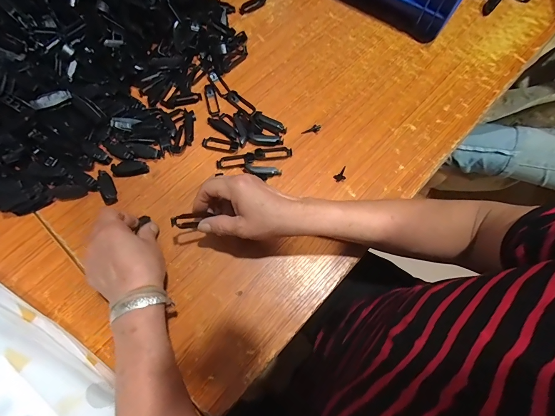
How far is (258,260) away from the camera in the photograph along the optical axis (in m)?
0.404

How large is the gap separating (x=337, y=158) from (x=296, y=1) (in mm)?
338

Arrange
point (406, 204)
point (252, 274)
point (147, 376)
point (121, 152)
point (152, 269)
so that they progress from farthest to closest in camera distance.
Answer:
point (121, 152) → point (252, 274) → point (406, 204) → point (152, 269) → point (147, 376)

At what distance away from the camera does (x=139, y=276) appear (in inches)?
12.17

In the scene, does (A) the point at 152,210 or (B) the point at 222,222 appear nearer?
(B) the point at 222,222

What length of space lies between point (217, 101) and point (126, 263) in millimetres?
298

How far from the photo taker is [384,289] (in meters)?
0.473

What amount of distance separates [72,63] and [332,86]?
0.408m

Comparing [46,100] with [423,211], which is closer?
[423,211]

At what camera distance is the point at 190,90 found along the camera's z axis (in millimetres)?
482

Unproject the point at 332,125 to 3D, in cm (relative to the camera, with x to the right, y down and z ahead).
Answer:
(8.8, -13.3, 47.9)

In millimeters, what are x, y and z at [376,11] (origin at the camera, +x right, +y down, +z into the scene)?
(181, -360, 546)

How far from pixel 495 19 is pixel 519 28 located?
5.0cm

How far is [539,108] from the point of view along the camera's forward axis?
2.062 ft

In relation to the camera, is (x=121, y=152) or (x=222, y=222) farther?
(x=121, y=152)

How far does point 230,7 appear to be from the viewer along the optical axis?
21.52 inches

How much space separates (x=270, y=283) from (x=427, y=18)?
498 millimetres

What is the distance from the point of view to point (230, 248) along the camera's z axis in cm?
40.9

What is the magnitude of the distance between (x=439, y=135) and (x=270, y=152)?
10.67 inches

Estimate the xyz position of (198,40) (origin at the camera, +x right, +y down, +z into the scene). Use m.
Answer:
(-0.129, -0.273, 0.486)

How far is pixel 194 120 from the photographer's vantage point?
0.472 metres

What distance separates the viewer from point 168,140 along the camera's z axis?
0.449m

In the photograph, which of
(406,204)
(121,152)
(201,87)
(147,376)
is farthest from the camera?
(201,87)
